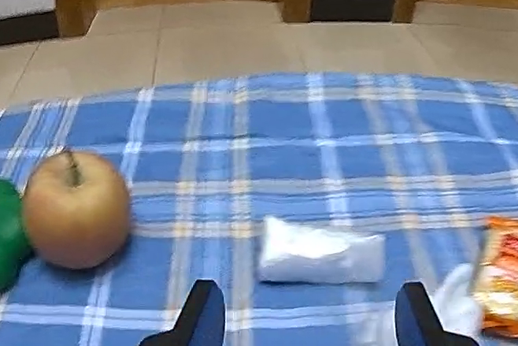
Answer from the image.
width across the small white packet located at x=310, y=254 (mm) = 32
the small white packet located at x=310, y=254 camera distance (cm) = 26.7
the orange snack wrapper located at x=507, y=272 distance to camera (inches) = 10.6
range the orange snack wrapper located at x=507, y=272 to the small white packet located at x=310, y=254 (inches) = 4.7
